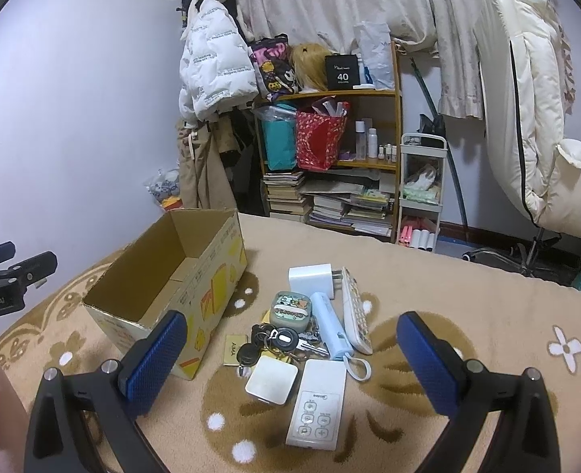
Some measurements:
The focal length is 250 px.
Prompt: What's the distance from my viewpoint to the spot at column 478, row 206? Tell me briefly.
Response: Around 101.8 cm.

Prompt: How far away from the viewer does the spot at column 112, row 231 sit? Tell me briefly.
Response: 111.5 cm, roughly.

Prompt: In terms of depth, which comes first from the camera: the spot at column 234, row 155 or the spot at column 338, row 374? Answer in a sentence.
Response: The spot at column 338, row 374 is nearer the lens.

Prompt: Between the spot at column 485, row 153 and the spot at column 112, row 231, what's the distance? Tell me briefly.
Response: About 198.1 cm, straight-line.

